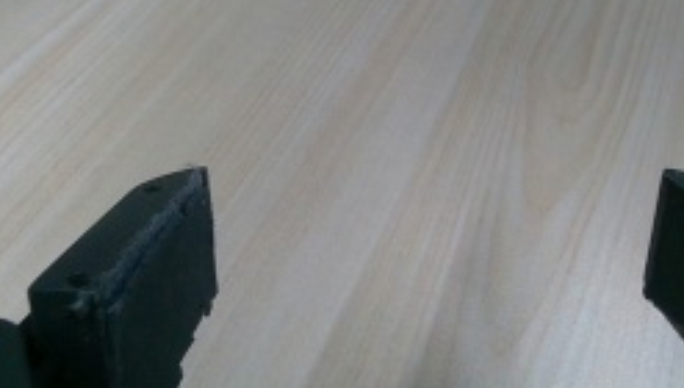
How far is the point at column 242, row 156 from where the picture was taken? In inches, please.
Approx. 6.8 in
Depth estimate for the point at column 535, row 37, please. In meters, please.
Approx. 0.208 m
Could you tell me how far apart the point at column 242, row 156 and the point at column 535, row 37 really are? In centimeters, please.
Approx. 11.3 cm
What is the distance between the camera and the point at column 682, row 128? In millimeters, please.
Approx. 189 mm
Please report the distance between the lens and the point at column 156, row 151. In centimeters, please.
Approx. 17.3 cm
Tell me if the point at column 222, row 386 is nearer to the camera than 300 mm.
Yes
